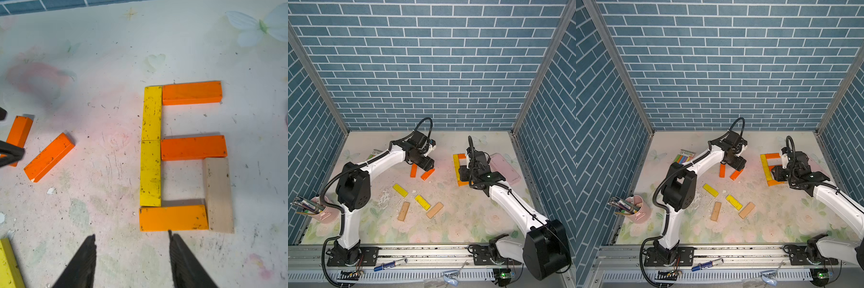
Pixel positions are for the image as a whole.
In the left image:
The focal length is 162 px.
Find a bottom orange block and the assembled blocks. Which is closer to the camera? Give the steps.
Bottom orange block: at (172, 219), depth ≈ 21.4 cm
Assembled blocks: at (151, 149), depth ≈ 24.6 cm
Compare the depths: 21.4 < 24.6
Closer to the camera: bottom orange block
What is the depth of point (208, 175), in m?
0.220
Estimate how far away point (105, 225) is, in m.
0.241
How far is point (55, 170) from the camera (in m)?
0.283
